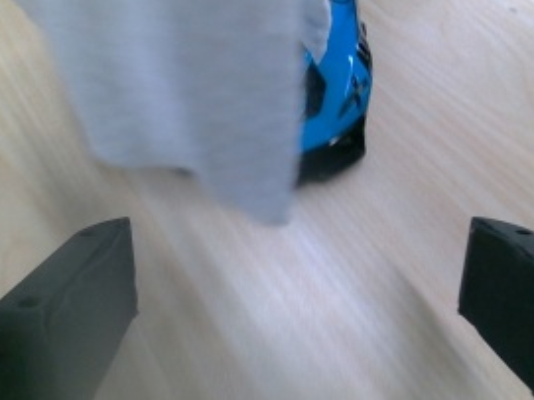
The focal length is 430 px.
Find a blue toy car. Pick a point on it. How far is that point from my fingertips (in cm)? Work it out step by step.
Where the fingertips would meet: pixel (295, 239), depth ≈ 11.2 cm
Blue toy car: pixel (339, 79), depth ≈ 12.5 cm
Forward = object depth - fingertip depth = 12.5 - 11.2 = 1.3 cm
Right of the fingertips ≈ 1.4 cm
Down from the fingertips ≈ -4.6 cm
Distance = √(forward² + right² + down²) = √(1.3² + 1.4² + (-4.6)²) = 5.0 cm
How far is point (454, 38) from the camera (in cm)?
17.1
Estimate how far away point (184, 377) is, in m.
0.10
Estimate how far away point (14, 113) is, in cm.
14.4
